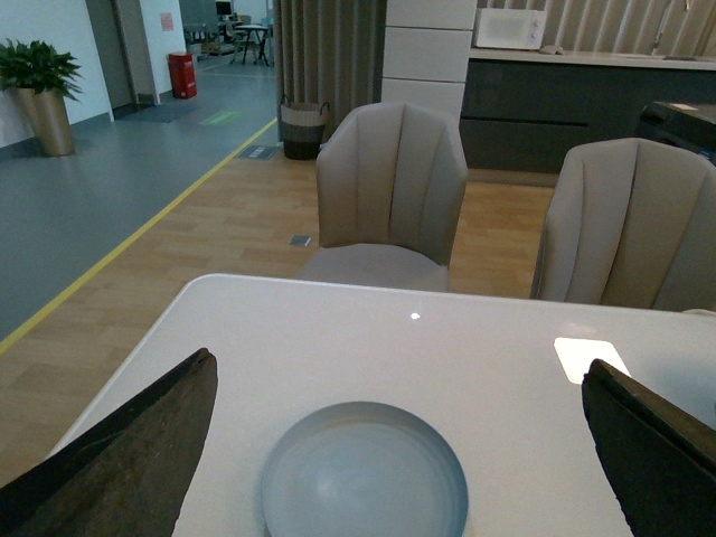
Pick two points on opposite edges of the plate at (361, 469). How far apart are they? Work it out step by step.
True size ≈ 20.2 cm
Edge pixels: (265, 469), (461, 469)
Apparent size = 461 − 265 = 196 px
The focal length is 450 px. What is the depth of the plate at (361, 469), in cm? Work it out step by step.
Depth = focal length × true size ÷ apparent size = 450 × 20.2 ÷ 196 = 46.4 cm
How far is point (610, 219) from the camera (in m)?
1.065
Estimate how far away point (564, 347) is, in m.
0.678
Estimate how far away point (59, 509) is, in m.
0.058
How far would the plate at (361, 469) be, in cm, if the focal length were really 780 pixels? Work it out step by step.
Depth = focal length × true size ÷ apparent size = 780 × 20.2 ÷ 196 = 80.4 cm
